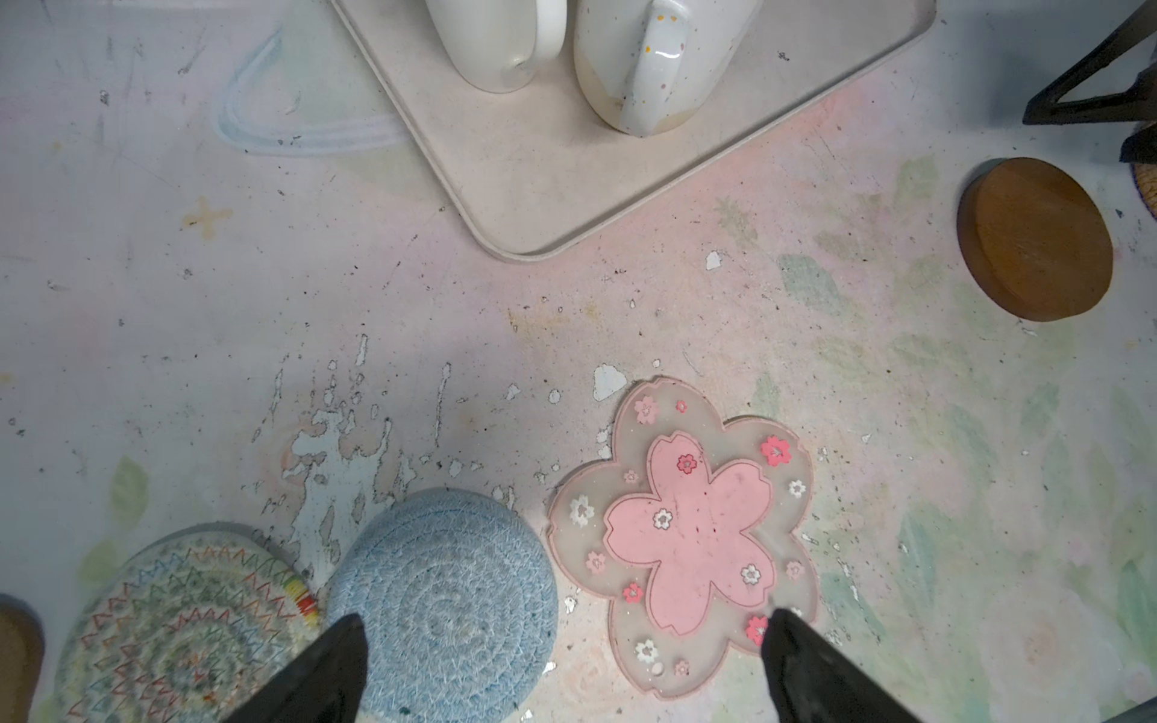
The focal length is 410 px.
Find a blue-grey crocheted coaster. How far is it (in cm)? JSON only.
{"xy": [443, 576], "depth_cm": 20.1}
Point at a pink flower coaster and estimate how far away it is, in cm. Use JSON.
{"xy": [672, 523], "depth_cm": 22.4}
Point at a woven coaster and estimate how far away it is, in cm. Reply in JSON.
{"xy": [202, 616], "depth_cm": 18.6}
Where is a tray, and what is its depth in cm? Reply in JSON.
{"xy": [540, 174], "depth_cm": 24.3}
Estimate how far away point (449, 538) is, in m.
0.204
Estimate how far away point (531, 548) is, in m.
0.208
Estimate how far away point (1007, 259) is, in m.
0.272
